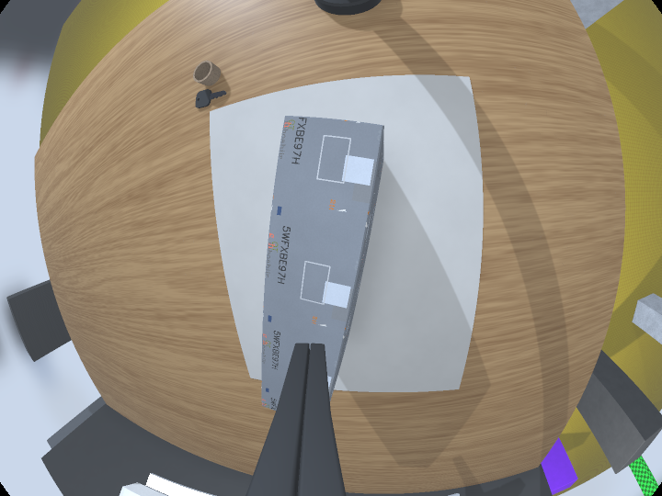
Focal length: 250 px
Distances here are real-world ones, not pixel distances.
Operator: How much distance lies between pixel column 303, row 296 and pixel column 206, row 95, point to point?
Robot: ~30.3 centimeters.
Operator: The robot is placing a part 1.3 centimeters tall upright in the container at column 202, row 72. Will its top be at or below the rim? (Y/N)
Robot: Y.
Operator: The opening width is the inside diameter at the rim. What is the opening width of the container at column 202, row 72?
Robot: ~2.7 centimeters.
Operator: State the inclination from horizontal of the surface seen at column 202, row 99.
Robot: ~1 deg.
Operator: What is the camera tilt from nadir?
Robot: ~17 deg.
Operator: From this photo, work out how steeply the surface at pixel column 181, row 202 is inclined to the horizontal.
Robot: ~0 deg.
